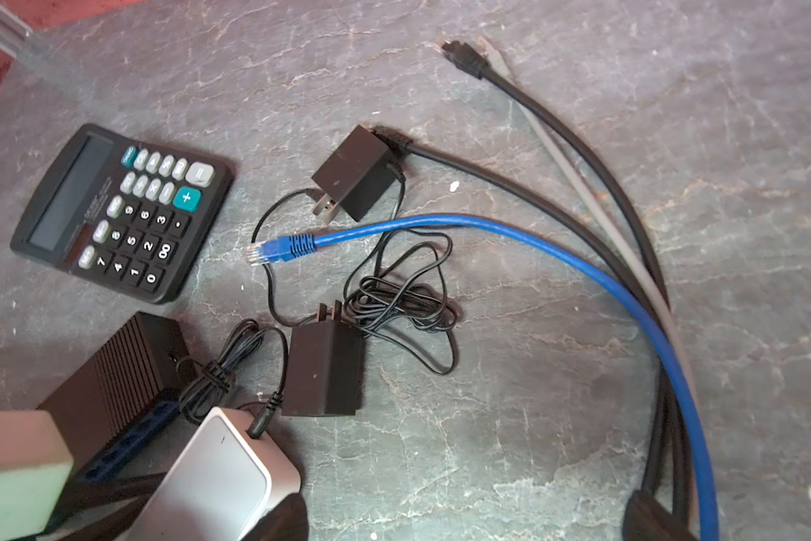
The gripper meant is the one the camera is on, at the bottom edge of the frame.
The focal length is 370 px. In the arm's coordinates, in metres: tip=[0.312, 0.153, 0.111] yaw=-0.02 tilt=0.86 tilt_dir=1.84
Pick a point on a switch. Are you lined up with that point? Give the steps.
Switch: pixel (199, 497)
Where the gripper would land, going straight down: (518, 481)
Error right in the picture ≈ -0.172 m
Error up in the picture ≈ -0.010 m
Picture right, in the arm's axes = (cos(yaw), sin(yaw)) = (cos(-0.02), sin(-0.02)) = (1.000, -0.020)
Picture up, in the arm's axes = (-sin(yaw), cos(yaw)) = (0.020, 1.000)
Move = error right × picture right + error up × picture up = -0.172 × (1.000, -0.020) + (-0.010) × (0.020, 1.000) = (-0.172, -0.007) m
Target = tip + move = (0.312, 0.153) + (-0.172, -0.007) = (0.140, 0.146) m
Distance to move = √((-0.172)² + (-0.007)²) = 0.172 m
Lined up (within 0.02 m)? 0.172 ≥ 0.02, so no
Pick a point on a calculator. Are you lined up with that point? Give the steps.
Calculator: pixel (121, 213)
Where the gripper would land, going straight down: (518, 481)
Error right in the picture ≈ -0.310 m
Error up in the picture ≈ 0.184 m
Picture right, in the arm's axes = (cos(yaw), sin(yaw)) = (cos(-0.02), sin(-0.02)) = (1.000, -0.020)
Picture up, in the arm's axes = (-sin(yaw), cos(yaw)) = (0.020, 1.000)
Move = error right × picture right + error up × picture up = -0.310 × (1.000, -0.020) + 0.184 × (0.020, 1.000) = (-0.306, 0.190) m
Target = tip + move = (0.312, 0.153) + (-0.306, 0.190) = (0.006, 0.343) m
Distance to move = √((-0.306)² + 0.190²) = 0.360 m
Lined up (within 0.02 m)? 0.360 ≥ 0.02, so no
